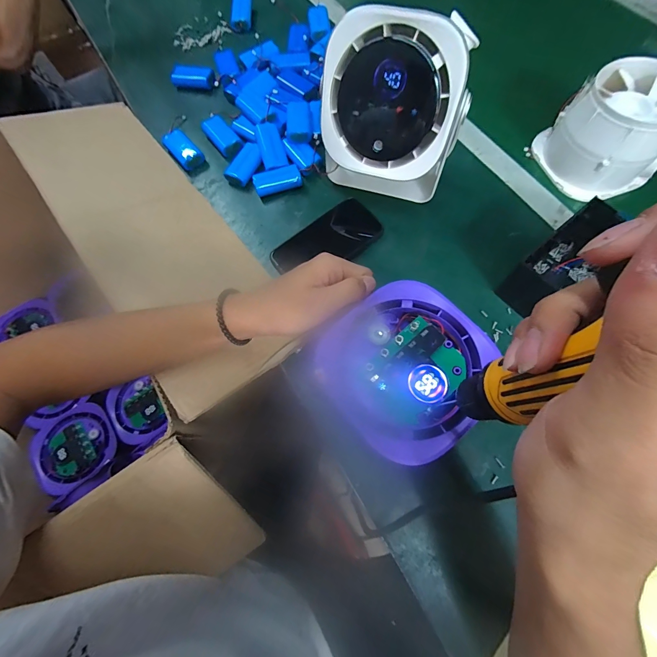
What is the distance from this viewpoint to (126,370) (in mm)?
298

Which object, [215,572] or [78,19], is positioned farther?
[78,19]

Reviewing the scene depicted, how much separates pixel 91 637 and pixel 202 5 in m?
0.979

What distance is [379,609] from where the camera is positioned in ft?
1.475

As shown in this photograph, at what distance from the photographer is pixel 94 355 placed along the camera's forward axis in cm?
29.0

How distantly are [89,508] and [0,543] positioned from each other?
65 mm

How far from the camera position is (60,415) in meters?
0.625

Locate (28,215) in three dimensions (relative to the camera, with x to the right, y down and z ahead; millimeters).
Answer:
(-605, -227, 645)

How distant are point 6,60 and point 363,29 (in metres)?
0.615

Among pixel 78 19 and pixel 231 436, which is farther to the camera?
pixel 78 19

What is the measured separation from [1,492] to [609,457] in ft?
1.212

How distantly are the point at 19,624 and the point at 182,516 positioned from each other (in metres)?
0.144

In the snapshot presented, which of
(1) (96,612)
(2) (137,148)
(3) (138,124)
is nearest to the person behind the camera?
(1) (96,612)

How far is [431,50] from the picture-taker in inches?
11.76

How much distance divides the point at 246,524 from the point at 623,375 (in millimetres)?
401

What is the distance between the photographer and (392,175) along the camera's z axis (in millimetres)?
377

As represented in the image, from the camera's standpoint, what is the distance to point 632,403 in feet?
0.241

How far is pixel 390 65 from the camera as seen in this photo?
1.017ft

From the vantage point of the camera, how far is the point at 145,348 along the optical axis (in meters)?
0.297

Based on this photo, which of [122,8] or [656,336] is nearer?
[656,336]

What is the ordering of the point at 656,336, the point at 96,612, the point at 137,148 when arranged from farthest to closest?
the point at 137,148, the point at 96,612, the point at 656,336

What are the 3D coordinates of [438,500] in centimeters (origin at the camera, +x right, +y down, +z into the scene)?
(11.1, 17.4, 32.4)

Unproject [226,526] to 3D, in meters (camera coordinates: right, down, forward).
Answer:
(-0.116, 0.223, 0.361)
